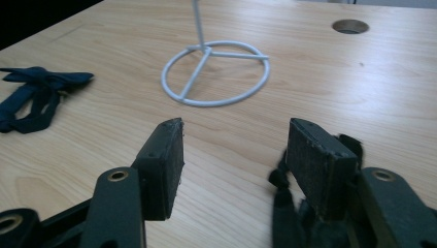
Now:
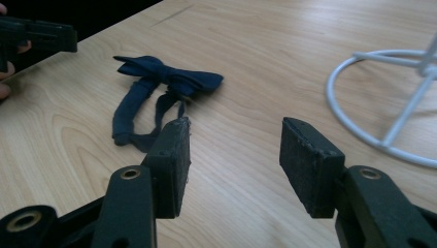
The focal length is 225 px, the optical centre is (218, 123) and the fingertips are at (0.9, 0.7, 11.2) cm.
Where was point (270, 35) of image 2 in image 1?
[139, 41]
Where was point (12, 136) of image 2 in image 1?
out of view
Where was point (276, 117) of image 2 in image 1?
[126, 95]
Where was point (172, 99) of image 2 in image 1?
[48, 94]
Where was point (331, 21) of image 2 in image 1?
[185, 26]
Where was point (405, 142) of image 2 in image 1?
[198, 95]
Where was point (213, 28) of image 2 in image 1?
[97, 40]
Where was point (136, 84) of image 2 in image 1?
[21, 88]
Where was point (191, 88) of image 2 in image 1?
[61, 83]
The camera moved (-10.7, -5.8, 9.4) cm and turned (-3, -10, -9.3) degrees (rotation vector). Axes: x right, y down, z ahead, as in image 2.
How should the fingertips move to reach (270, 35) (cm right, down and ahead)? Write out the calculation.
In image 1: (139, 41)
Lens distortion: small
Without the rotation = (139, 41) rotated by (3, 10, 9.3) degrees = (194, 23)
Parallax in x = 194 − 270 = -76 px
Pixels from centre = 194 − 218 = -24 px
Depth = (focal length × move right − pixels from centre × move ahead) ÷ parallax = (225 × (-10.7) − (-24) × 9.4) ÷ (-76) = (-2407.5 − (-225.6)) ÷ (-76) = -2181.9 ÷ (-76) = 28.7 cm
Right of the camera = (x − centre x) × depth ÷ focal length = (270 − 218) × 28.7 ÷ 225 = 6.6 cm
Down from the camera = (y − centre y) × depth ÷ focal length = (35 − 123) × 28.7 ÷ 225 = -11.2 cm
From the fingertips = (right, down, depth) − fingertips = (6.6, -11.2, 28.7) − (0.9, 0.7, 11.2) = (5.7, -11.9, 17.5) cm
Would closing now pinch that exact spot? no
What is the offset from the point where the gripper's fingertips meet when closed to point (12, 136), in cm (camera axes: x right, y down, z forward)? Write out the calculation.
In image 1: out of view, so can't triangulate
Depth ≈ 22.5 cm
Right of the camera = (x − centre x) × depth ÷ focal length = (12 − 218) × 22.5 ÷ 225 = -20.6 cm
Down from the camera = (y − centre y) × depth ÷ focal length = (136 − 123) × 22.5 ÷ 225 = 1.3 cm
From the fingertips = (right, down, depth) − fingertips = (-20.6, 1.3, 22.5) − (0.9, 0.7, 11.2) = (-21.5, 0.6, 11.3) cm
Would closing now pinch that exact spot? no
